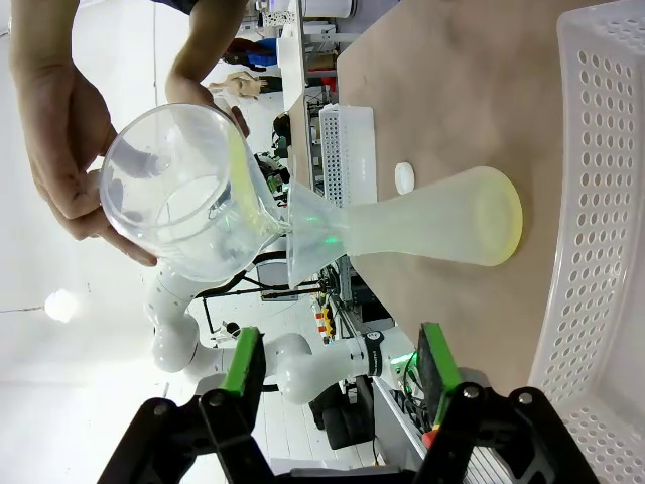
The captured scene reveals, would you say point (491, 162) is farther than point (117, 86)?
No

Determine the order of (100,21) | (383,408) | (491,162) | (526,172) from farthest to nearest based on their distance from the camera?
(100,21), (383,408), (491,162), (526,172)

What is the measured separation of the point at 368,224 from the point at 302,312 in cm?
345.2

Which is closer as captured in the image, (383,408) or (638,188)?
(638,188)

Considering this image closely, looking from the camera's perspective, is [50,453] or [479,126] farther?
[50,453]

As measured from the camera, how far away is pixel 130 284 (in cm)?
441.8

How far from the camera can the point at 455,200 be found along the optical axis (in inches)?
12.45

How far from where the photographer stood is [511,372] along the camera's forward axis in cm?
35.3

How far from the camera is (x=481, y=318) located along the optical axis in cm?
41.4

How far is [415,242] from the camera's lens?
0.322m

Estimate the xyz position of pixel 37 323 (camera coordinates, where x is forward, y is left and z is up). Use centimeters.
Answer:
(416.0, 428.8, -114.6)

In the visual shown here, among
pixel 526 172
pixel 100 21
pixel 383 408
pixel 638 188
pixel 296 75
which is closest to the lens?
pixel 638 188

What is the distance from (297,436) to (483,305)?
322.9 cm

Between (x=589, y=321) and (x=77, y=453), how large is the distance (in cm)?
422.9

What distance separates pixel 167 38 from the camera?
3.790 meters

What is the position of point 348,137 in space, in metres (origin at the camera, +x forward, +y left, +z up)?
(0.701, -0.046, 0.216)

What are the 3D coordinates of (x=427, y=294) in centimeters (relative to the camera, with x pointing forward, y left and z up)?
(56.5, -16.5, -7.8)

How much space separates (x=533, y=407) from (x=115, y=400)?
4.580m

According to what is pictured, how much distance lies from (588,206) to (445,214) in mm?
145

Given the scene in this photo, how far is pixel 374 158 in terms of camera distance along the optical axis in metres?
0.731

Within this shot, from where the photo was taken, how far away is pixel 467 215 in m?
0.314

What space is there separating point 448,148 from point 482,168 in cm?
11.0

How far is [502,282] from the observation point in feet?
1.200
